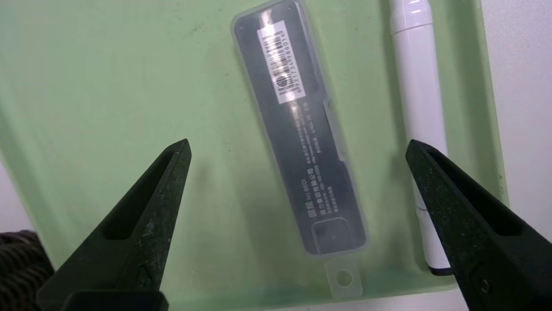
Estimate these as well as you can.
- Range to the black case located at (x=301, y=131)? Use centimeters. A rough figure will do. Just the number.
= 13
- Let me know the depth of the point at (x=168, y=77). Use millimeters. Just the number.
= 156
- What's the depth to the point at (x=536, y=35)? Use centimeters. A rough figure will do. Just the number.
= 12
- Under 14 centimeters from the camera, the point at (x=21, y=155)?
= No
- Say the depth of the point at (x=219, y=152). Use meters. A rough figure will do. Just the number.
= 0.16
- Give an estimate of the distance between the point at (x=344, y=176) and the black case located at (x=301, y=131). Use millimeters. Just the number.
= 30
